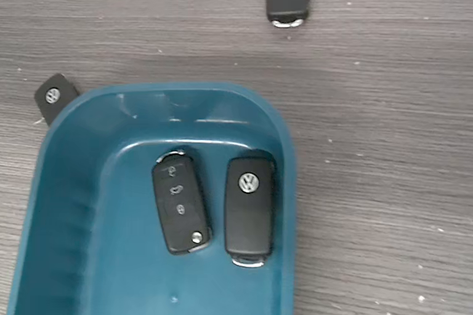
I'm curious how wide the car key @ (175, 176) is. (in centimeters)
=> Around 3.3 centimeters.
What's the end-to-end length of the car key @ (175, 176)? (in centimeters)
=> Around 6.6 centimeters.
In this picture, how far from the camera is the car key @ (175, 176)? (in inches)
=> Around 11.5 inches.
